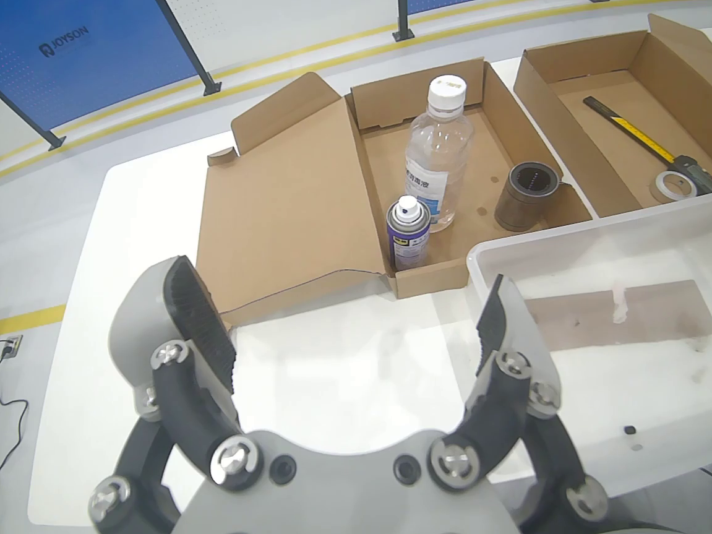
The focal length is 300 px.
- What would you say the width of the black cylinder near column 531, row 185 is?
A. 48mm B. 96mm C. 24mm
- A
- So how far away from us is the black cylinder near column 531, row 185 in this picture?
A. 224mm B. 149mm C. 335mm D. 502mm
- C
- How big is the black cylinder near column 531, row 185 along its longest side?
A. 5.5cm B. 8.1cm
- B
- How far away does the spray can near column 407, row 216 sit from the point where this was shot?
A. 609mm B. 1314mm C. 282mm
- C
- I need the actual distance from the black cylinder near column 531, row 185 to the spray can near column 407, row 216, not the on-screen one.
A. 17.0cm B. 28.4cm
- A
